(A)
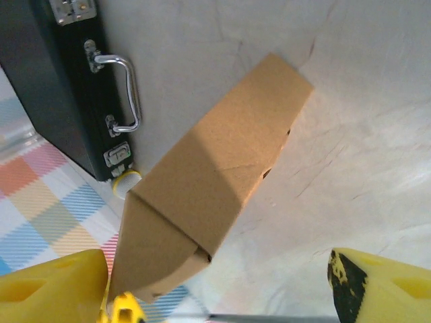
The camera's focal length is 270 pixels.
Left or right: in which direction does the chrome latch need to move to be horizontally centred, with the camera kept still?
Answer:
right
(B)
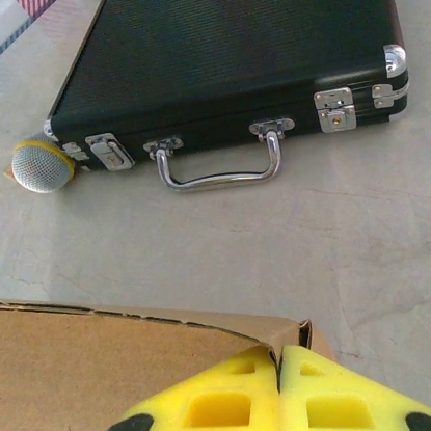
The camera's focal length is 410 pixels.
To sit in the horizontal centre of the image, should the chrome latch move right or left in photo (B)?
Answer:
left
